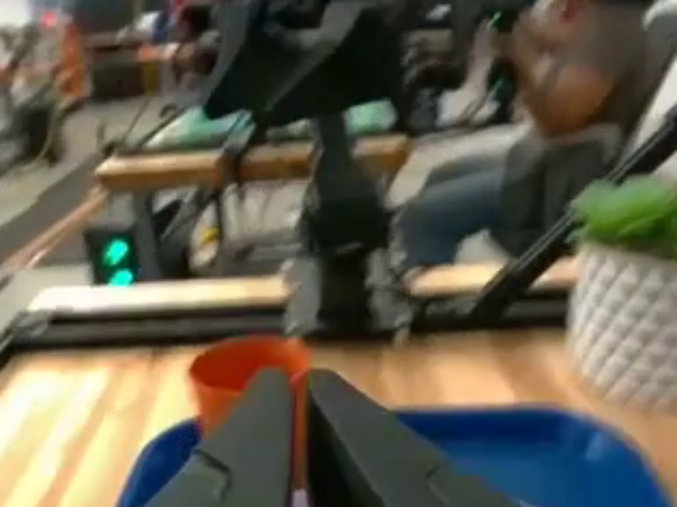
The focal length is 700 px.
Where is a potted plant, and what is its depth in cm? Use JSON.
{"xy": [667, 286], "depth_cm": 49.5}
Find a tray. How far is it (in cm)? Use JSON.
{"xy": [542, 452], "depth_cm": 50.6}
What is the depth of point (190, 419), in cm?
55.8
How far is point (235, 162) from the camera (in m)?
1.674
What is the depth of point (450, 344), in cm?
67.0
